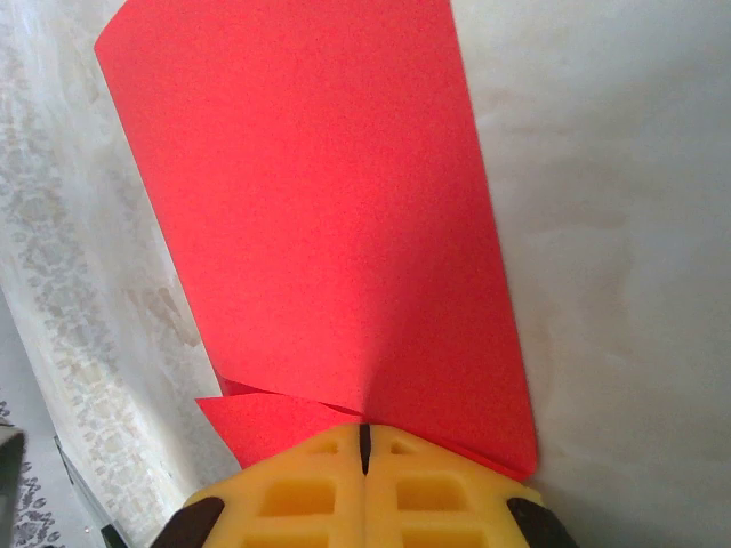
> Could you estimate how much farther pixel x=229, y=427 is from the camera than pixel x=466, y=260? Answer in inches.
3.2
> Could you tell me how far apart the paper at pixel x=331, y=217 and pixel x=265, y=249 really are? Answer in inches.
1.0
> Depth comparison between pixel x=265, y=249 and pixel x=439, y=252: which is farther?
pixel x=265, y=249
